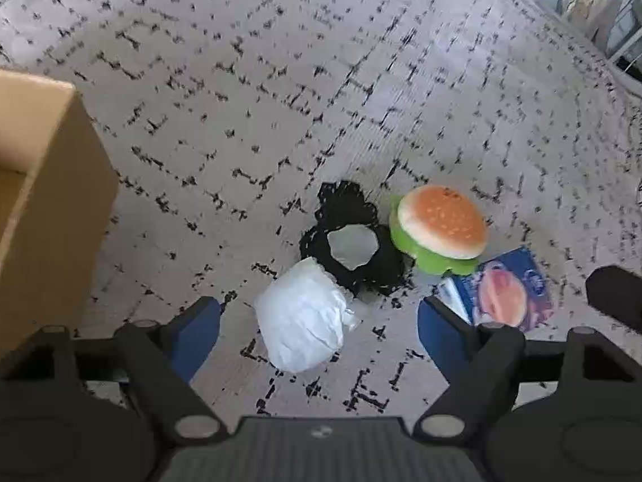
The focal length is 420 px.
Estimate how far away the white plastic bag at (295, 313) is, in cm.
18.5
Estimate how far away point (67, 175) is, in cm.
13.2
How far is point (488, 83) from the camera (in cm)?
34.3
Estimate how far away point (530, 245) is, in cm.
26.9
